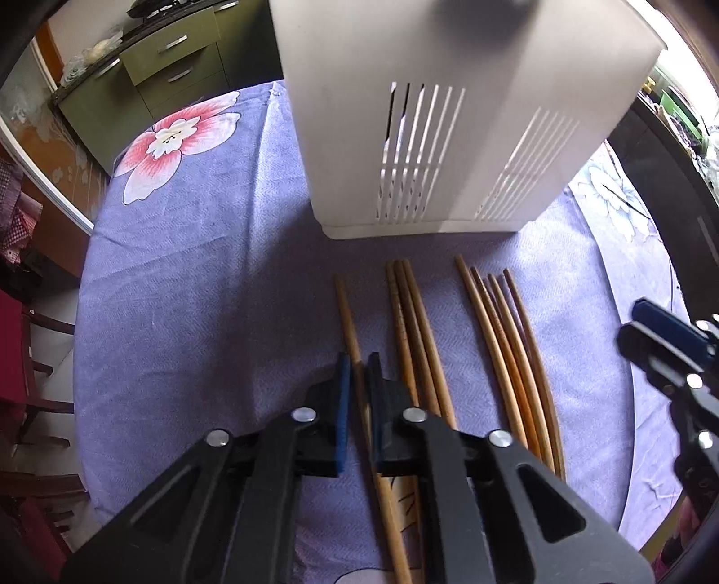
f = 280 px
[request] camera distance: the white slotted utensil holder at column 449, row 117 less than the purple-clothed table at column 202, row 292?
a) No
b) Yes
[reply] b)
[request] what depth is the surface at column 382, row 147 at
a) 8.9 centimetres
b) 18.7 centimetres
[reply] a)
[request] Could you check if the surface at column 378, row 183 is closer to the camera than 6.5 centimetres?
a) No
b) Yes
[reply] a)
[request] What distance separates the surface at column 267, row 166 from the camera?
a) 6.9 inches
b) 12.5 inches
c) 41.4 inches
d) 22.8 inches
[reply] a)
